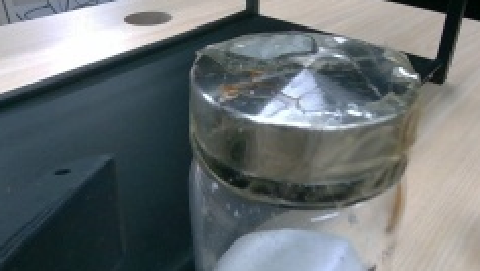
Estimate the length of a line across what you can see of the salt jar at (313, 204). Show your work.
Real size ≈ 5.2 cm
Edge pixels: (190, 204), (401, 204)
Size in the image = 401 - 190 = 211 px
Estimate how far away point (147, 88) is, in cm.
28.9
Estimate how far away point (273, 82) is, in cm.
10.0
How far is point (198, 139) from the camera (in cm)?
10.0
